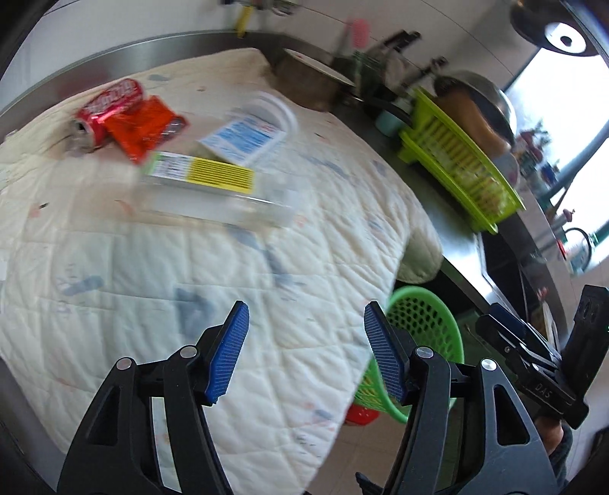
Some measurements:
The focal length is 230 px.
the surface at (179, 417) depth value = 41 mm
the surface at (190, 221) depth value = 220 mm
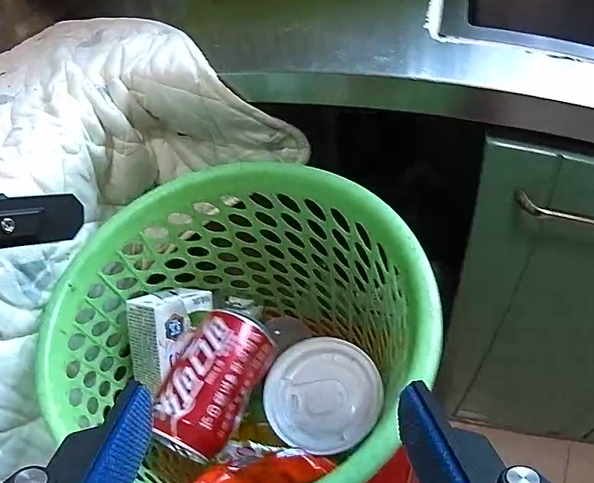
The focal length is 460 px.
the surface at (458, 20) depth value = 354 mm
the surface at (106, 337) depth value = 351 mm
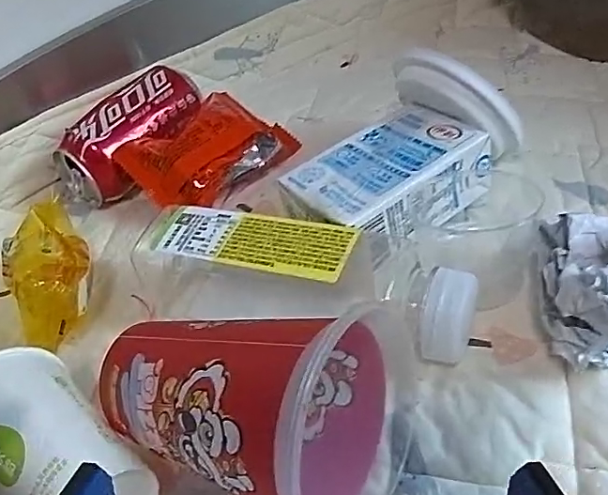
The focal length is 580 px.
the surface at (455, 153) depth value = 304 mm
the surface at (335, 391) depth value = 214 mm
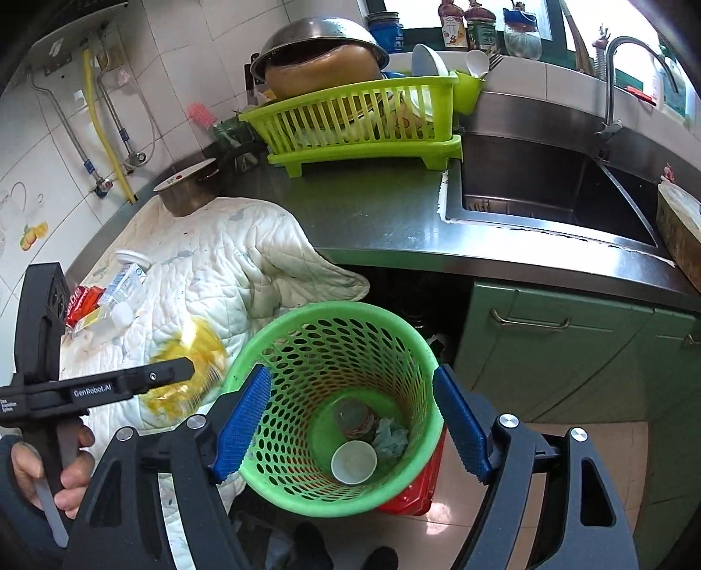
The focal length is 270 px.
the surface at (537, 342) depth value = 360 mm
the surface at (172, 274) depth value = 396 mm
